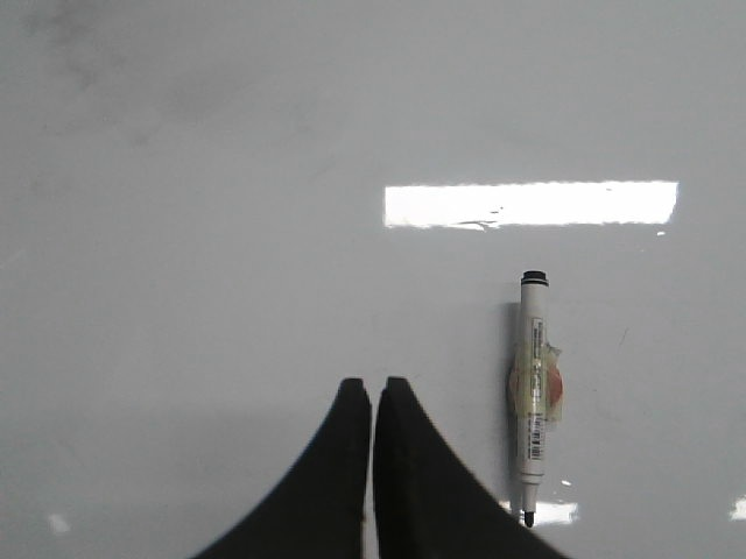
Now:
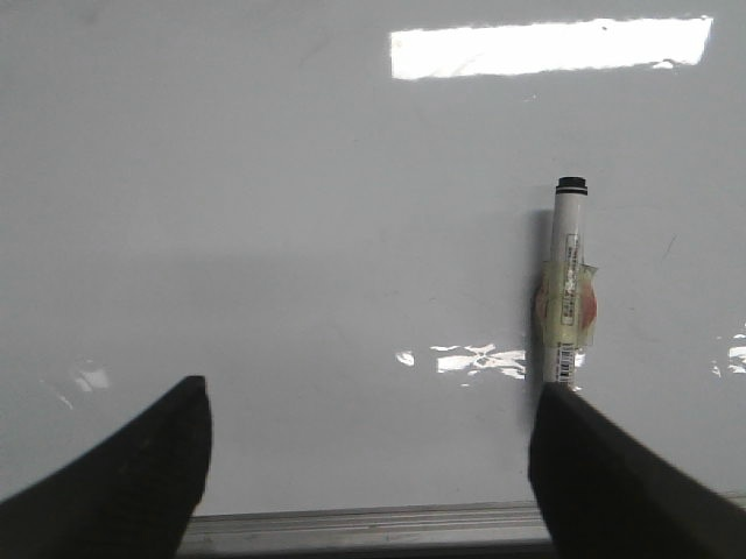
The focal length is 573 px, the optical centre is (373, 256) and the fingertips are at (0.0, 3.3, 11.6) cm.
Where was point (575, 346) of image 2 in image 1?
[544, 417]
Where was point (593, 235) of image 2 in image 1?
[557, 324]
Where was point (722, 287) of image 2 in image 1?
[672, 371]
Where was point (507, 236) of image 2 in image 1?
[483, 324]
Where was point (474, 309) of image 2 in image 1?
[455, 386]
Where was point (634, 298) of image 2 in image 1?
[596, 381]
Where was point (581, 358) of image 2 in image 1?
[552, 434]
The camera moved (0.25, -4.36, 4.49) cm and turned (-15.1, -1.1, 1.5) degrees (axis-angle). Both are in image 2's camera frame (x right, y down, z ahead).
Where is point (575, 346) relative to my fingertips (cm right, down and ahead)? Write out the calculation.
Same point in image 1: (544, 417)
Lens distortion: small
Without the rotation = (544, 417) rotated by (15.1, 1.1, -1.5) degrees = (552, 258)
Shift in y = 258 - 346 = -88 px
Pixels from centre = 258 - 256 = 2 px
Depth = (focal length * move down - pixels from centre * move ahead) / shift = (573 * (-4.36) - 2 * 4.49) / (-88) = (-2498.28 - 8.98) / (-88) = -2507.26 / (-88) = 28.5 cm
Right of the camera ≈ 9.9 cm
Down from the camera ≈ 4.4 cm
Offset = (right, down, depth) - fingertips = (9.9, 4.4, 28.5) - (0.0, 3.3, 11.6) = (9.9, 1.1, 16.9) cm
Would closing now pinch that exact spot? no
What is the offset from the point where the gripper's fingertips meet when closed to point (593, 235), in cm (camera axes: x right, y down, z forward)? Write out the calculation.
Same point in image 1: (557, 324)
Lens distortion: small
Without the rotation = (557, 324) rotated by (15.1, 1.1, -1.5) degrees = (570, 167)
Shift in y = 167 - 235 = -68 px
Pixels from centre = 167 - 256 = -89 px
Depth = (focal length * move down - pixels from centre * move ahead) / shift = (573 * (-4.36) - (-89) * 4.49) / (-68) = (-2498.28 - (-399.61)) / (-68) = -2098.67 / (-68) = 30.9 cm
Right of the camera = (x - centre x) * depth / focal length = (593 - 373) * 30.9 / 573 = 11.9 cm
Down from the camera = (y - centre y) * depth / focal length = (235 - 256) * 30.9 / 573 = -1.1 cm
Offset = (right, down, depth) - fingertips = (11.9, -1.1, 30.9) - (0.0, 3.3, 11.6) = (11.9, -4.4, 19.3) cm
Would closing now pinch that exact spot? no
